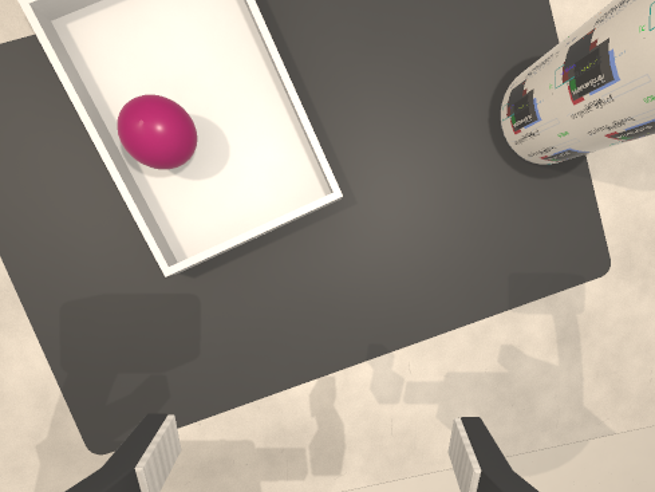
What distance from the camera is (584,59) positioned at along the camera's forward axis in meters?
0.158

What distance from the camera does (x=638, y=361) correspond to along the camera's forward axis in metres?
0.246

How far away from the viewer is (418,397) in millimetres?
243

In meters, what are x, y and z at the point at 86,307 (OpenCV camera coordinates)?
(-0.154, 0.041, 0.235)

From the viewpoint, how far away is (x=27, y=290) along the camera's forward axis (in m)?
0.233

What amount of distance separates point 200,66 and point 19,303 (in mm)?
188

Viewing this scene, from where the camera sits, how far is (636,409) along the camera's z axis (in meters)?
0.247

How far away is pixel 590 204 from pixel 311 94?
212 millimetres

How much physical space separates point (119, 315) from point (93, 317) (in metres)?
0.016

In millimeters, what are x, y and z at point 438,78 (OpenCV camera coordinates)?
(76, -112, 235)

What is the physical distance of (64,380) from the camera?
23.6cm

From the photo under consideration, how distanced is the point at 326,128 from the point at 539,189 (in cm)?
15.6

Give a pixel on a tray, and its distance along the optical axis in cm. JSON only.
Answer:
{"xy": [202, 65], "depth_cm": 22.9}

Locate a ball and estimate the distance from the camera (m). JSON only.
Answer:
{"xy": [157, 132], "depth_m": 0.192}

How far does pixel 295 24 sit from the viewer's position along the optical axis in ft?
0.762

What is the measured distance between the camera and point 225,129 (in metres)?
0.230
